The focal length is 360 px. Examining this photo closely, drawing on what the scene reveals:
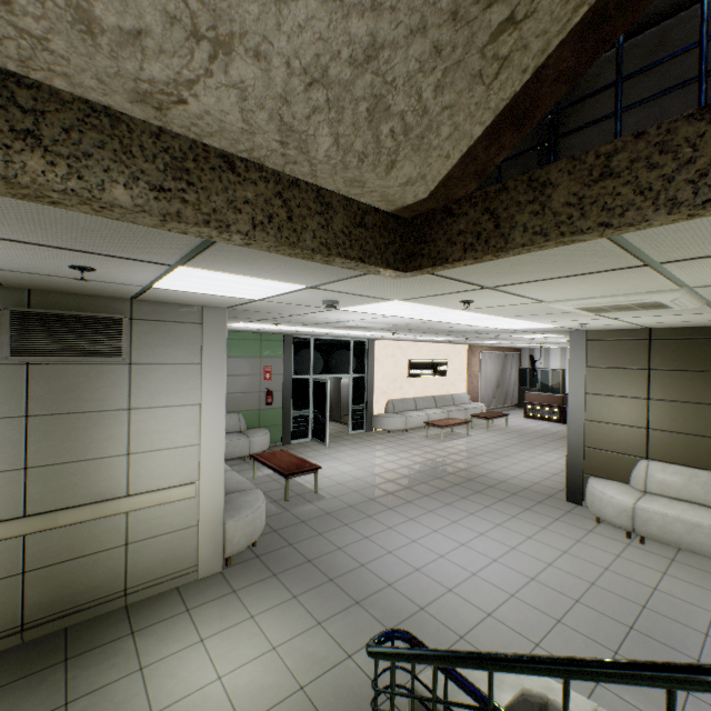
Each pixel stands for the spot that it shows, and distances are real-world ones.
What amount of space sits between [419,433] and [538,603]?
8.51 m

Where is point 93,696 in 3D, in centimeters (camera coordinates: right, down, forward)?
(-207, 270, 282)

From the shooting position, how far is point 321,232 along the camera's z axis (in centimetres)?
161

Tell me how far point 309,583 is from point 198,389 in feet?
8.79

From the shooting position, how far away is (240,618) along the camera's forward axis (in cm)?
367

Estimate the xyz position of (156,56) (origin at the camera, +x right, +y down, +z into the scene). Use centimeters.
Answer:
(-53, -79, 94)

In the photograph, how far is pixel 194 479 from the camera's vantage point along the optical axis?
427 cm

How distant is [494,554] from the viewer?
4.95 metres

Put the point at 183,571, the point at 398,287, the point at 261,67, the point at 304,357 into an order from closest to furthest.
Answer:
the point at 261,67 → the point at 398,287 → the point at 183,571 → the point at 304,357

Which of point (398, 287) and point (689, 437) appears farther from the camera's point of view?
point (689, 437)

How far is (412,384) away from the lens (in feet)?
46.4

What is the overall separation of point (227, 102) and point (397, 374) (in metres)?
12.7

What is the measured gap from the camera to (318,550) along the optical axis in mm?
4965

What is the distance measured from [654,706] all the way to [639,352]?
4924 millimetres

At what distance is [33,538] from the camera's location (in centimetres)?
337

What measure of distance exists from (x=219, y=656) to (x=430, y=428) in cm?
1105

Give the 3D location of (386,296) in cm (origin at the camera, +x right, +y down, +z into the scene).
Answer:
(28, -54, 326)

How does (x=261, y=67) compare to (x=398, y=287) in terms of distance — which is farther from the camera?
(x=398, y=287)

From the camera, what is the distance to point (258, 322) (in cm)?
652

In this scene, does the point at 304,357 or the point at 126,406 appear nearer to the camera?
the point at 126,406

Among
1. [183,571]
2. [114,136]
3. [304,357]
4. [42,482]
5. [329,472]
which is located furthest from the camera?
[304,357]

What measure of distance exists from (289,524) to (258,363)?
209 inches

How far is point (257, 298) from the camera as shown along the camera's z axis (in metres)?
3.56
